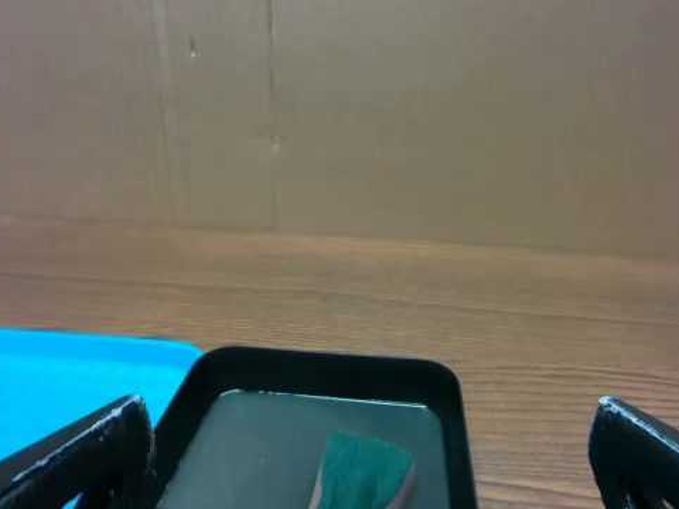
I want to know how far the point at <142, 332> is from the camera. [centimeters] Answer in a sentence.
From where the picture was taken, the point at <142, 332> is about 43.4 centimeters away.
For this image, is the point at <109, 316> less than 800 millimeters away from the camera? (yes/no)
Yes.
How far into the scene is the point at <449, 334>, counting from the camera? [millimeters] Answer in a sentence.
From where the picture was taken, the point at <449, 334> is about 432 millimeters away.
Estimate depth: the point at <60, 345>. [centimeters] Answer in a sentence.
From the lens, the point at <60, 345> is about 40.5 centimeters away.
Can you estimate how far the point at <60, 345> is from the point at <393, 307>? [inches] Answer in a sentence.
The straight-line distance between the point at <393, 307> and the point at <60, 345> is 12.0 inches.
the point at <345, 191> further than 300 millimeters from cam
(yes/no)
Yes.
